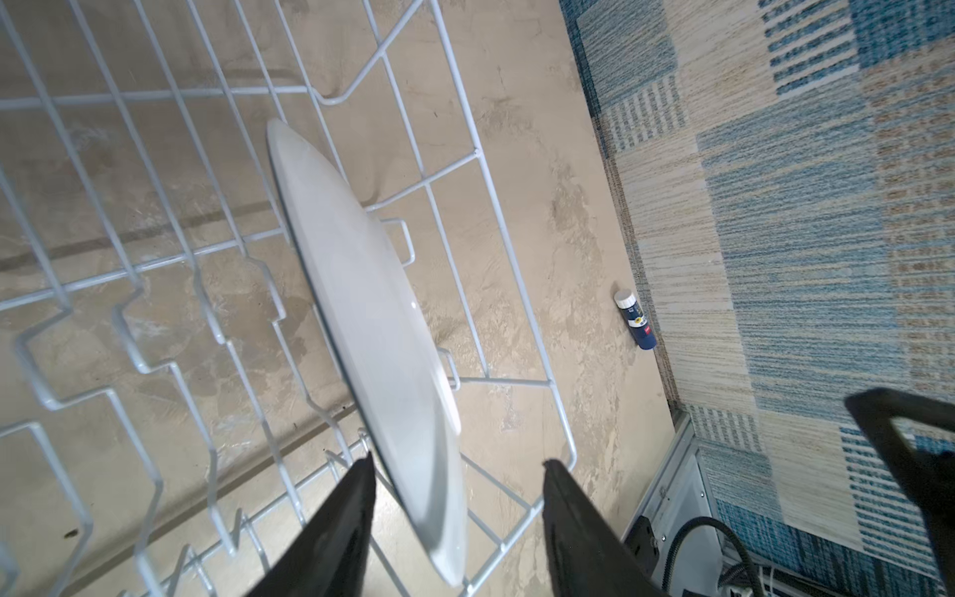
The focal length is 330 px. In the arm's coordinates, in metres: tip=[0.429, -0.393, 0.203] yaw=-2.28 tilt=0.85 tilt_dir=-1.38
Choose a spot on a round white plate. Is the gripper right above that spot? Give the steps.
Round white plate: at (366, 301)
Spot straight below the gripper: (448, 477)
Offset right in the picture ≈ -0.028 m
Offset up in the picture ≈ 0.046 m
Picture right, in the arm's axes = (cos(yaw), sin(yaw)) = (cos(-2.28), sin(-2.28)) = (-0.651, -0.759)
Picture up, in the arm's axes = (-sin(yaw), cos(yaw)) = (0.759, -0.651)
Move = offset right × picture right + offset up × picture up = -0.028 × (-0.651, -0.759) + 0.046 × (0.759, -0.651) = (0.053, -0.009) m
New position = tip + move = (0.429, -0.393) + (0.053, -0.009) = (0.482, -0.402) m
Distance to move = √(0.053² + (-0.009)²) = 0.054 m
Lined up (within 0.02 m)? 0.054 ≥ 0.02, so no
